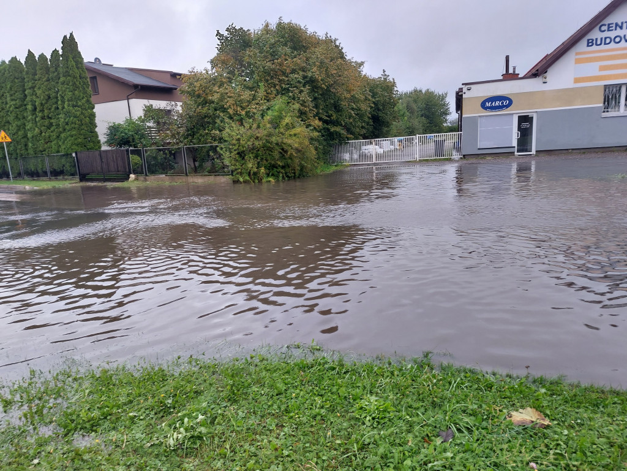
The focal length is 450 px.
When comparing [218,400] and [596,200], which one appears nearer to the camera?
[218,400]

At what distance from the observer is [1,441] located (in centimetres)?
302

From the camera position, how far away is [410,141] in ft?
104

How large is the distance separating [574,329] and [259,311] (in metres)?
3.23

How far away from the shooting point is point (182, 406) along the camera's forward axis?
3.24 m

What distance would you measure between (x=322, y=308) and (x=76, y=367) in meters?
2.53

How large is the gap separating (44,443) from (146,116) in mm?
29578

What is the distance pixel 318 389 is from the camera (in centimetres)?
333

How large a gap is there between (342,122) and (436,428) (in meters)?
29.6

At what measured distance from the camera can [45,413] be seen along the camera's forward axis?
3322mm

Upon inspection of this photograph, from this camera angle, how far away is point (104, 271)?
23.5 ft

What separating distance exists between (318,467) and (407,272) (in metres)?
3.88

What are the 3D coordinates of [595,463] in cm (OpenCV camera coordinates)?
(153, 124, 243)

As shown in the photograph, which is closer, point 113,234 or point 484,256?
point 484,256

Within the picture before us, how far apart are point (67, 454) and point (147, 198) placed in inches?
622

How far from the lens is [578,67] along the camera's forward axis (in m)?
26.3

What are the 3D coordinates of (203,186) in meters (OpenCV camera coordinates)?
(-5.27, -2.33, 21.44)

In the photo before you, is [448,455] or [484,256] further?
[484,256]

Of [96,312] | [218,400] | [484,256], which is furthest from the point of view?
[484,256]

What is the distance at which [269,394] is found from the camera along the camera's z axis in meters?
3.34

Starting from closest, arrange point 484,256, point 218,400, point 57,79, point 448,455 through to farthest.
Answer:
point 448,455, point 218,400, point 484,256, point 57,79

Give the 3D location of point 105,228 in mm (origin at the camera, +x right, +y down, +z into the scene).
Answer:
(-5160, -175, 11094)

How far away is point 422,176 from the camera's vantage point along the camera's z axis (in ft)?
67.3
